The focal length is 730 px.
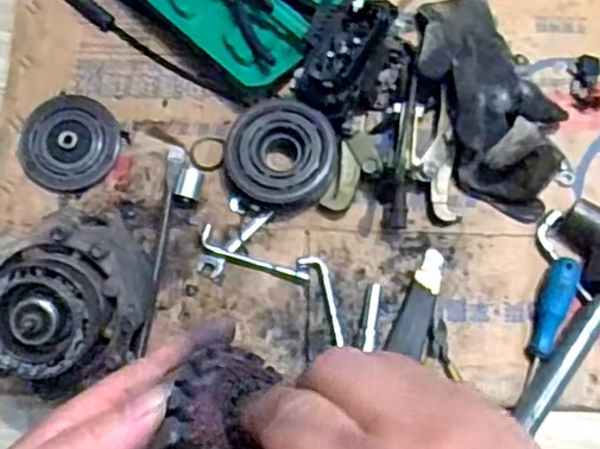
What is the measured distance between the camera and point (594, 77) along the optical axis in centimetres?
77.7

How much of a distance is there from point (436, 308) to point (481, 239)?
3.41 inches

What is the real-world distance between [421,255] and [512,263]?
0.301 ft

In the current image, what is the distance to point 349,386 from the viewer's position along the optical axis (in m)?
0.221

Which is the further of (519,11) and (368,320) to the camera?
(519,11)

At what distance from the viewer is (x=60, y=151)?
76.6cm

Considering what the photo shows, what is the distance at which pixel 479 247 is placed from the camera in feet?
2.423

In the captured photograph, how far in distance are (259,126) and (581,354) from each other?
0.379 metres

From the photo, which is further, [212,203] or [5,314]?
[212,203]

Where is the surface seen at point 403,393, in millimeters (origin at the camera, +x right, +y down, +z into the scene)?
(31, 50, 215)

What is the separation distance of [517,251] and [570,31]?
0.853 feet

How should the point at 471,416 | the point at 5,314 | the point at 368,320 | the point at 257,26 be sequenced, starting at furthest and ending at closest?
the point at 257,26 > the point at 368,320 > the point at 5,314 > the point at 471,416

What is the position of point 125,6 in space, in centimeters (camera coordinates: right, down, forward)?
(-20.0, -25.0, 82.9)

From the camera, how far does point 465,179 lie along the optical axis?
74.3 centimetres

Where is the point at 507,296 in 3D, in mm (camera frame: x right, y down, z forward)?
(207, 72, 726)

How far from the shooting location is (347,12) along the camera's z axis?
733 mm

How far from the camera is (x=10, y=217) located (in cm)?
76.3

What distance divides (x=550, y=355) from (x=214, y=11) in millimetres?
499

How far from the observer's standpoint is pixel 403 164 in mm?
685

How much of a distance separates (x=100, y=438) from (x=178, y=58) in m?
0.613

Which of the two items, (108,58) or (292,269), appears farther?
(108,58)

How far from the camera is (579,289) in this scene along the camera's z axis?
71.3 cm

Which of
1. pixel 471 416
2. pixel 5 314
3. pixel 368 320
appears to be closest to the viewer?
pixel 471 416
